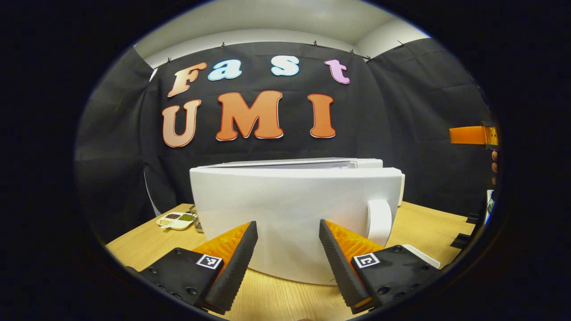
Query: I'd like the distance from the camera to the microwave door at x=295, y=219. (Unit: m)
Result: 0.149 m
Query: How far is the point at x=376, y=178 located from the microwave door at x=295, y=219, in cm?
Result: 10.2 cm
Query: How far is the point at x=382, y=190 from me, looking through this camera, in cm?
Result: 12.6 cm
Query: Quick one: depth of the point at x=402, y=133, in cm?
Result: 64.0 cm
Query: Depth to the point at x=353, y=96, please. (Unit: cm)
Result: 79.7 cm
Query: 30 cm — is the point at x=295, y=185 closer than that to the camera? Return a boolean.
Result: true
